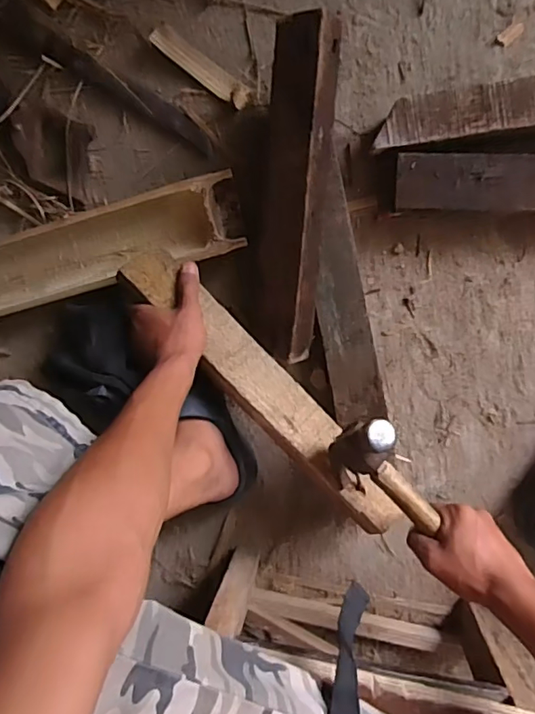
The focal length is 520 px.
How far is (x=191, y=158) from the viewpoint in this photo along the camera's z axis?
0.669 m

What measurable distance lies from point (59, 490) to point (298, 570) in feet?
1.421

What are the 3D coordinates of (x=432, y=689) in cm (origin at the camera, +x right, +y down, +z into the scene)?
(15.0, 30.2, 47.6)

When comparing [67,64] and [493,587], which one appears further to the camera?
[67,64]

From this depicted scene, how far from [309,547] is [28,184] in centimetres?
59.9

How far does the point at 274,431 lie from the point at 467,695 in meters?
0.303

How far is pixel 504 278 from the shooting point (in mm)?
632

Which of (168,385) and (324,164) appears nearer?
(168,385)

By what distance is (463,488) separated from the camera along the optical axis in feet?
2.132

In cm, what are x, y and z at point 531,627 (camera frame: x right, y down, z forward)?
(20.7, 21.3, 41.2)

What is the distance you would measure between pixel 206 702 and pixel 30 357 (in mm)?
524

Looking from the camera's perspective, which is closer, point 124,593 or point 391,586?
point 124,593

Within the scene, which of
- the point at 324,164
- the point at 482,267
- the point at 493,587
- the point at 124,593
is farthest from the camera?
the point at 482,267

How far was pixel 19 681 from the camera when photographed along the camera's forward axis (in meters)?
0.241

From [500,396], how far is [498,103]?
1.098 feet

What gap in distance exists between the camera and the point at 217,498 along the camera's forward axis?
0.603 metres

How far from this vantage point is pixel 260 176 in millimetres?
619

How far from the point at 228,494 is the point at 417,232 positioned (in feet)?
1.272

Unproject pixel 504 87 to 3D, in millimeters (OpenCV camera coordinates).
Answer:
(257, -293, 568)

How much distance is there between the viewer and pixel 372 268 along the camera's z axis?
651 millimetres

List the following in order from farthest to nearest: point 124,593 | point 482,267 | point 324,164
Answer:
point 482,267 → point 324,164 → point 124,593

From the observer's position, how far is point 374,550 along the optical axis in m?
0.674

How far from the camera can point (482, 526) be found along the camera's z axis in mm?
493
